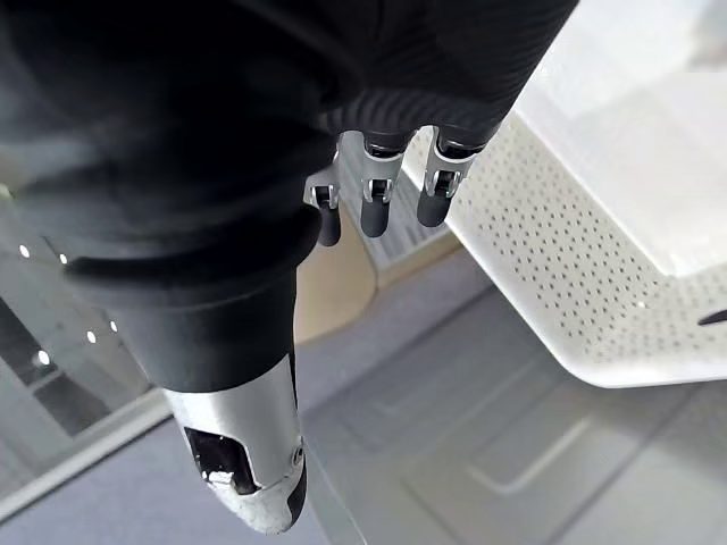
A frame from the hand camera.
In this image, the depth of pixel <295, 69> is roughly 4.8 centimeters.
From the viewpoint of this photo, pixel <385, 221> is 20.3 centimeters away.
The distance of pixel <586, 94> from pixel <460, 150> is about 22.3 centimeters.
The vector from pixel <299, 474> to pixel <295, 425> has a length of 1.5 centimeters.
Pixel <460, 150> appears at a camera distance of 13.8 centimeters.
